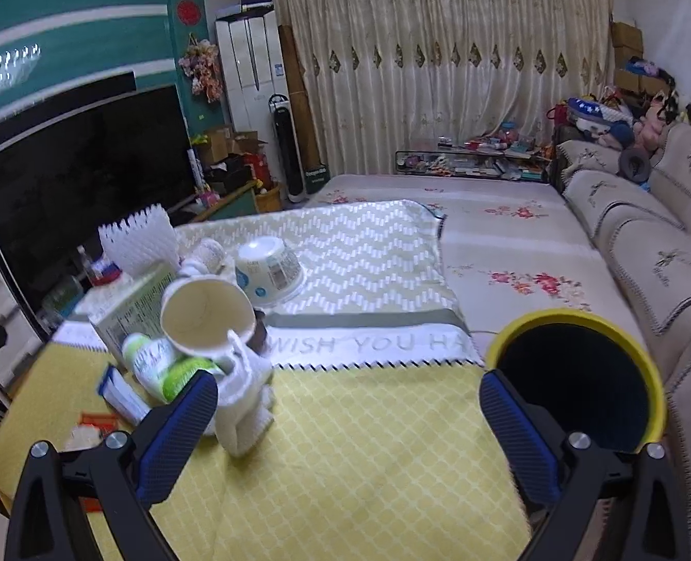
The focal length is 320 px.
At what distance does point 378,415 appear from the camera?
22.1 centimetres

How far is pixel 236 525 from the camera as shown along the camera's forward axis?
155 millimetres

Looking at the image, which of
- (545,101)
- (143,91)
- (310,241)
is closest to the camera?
(310,241)

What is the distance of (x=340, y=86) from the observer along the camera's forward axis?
240.6 cm

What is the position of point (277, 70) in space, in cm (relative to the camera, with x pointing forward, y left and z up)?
(211.6, 54.9, 169.5)

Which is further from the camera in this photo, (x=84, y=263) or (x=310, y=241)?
(x=84, y=263)

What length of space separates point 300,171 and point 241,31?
1.331 m

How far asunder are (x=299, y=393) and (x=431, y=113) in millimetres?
2780

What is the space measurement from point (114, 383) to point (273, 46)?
2.669 metres

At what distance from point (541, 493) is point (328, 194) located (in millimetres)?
2246

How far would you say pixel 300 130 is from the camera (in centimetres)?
249.0

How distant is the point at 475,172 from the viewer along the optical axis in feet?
7.048

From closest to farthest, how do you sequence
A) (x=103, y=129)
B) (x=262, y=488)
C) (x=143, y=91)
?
(x=262, y=488)
(x=103, y=129)
(x=143, y=91)

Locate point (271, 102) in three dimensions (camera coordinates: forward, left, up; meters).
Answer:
(2.073, 0.557, 1.337)

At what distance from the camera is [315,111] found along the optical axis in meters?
2.598

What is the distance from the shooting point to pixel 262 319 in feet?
0.977

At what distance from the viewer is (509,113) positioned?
84.16 inches

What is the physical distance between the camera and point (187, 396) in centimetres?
8.5

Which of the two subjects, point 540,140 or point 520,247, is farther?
point 540,140

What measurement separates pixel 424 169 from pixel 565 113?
4.192ft

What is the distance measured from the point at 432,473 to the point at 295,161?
2.488m

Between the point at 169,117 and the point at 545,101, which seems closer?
the point at 169,117

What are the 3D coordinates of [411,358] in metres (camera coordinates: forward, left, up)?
(0.261, -0.056, -0.067)
